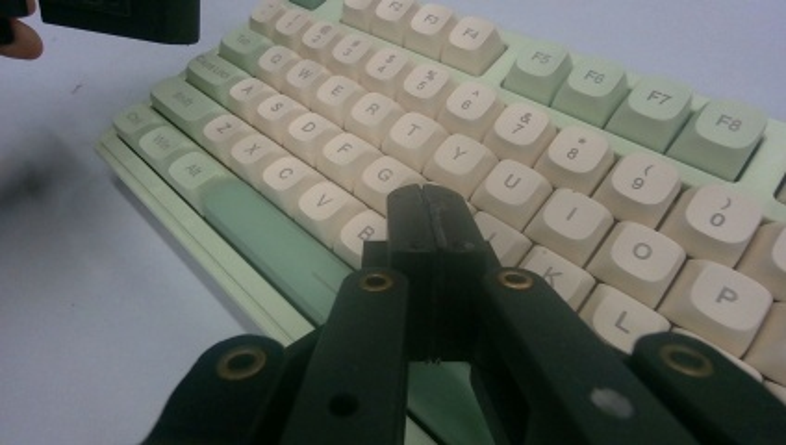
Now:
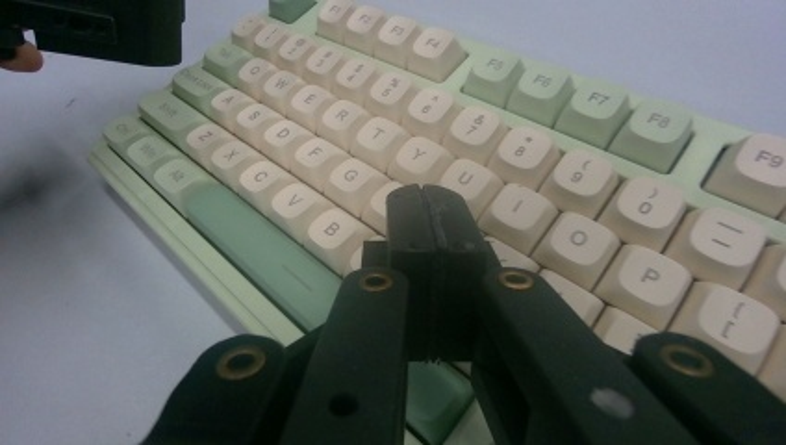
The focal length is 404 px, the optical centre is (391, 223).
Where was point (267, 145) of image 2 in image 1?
[292, 139]
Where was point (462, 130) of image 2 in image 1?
[508, 129]
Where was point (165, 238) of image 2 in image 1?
[181, 237]
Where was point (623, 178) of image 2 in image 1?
[689, 186]
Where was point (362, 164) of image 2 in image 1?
[397, 162]
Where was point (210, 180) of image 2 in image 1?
[229, 176]
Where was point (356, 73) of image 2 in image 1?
[388, 64]
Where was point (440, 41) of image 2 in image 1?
[479, 32]
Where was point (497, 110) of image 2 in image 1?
[542, 107]
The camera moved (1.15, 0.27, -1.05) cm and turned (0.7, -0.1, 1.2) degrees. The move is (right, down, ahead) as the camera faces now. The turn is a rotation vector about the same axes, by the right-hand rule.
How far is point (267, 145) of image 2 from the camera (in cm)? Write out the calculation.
In image 1: (292, 139)
Lens distortion: small
With the camera's turn undone = (292, 139) rotated by (-0.7, 0.1, -1.2) degrees = (291, 146)
Shift in x = 291 − 267 = 24 px
Pixels from centre = 291 − 391 = -100 px
Depth = (focal length × move right − pixels from centre × move ahead) ÷ shift = (404 × 1.15 − (-100) × (-1.05)) ÷ 24 = (464.6 − 105) ÷ 24 = 359.6 ÷ 24 = 15.0 cm
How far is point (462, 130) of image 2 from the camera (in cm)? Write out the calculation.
In image 1: (508, 129)
Lens distortion: small
With the camera's turn undone = (508, 129) rotated by (-0.7, 0.1, -1.2) degrees = (506, 132)
Shift in x = 506 − 462 = 44 px
Pixels from centre = 506 − 391 = 115 px
Depth = (focal length × move right − pixels from centre × move ahead) ÷ shift = (404 × 1.15 − 115 × (-1.05)) ÷ 44 = (464.6 − (-120.75)) ÷ 44 = 585.35 ÷ 44 = 13.3 cm
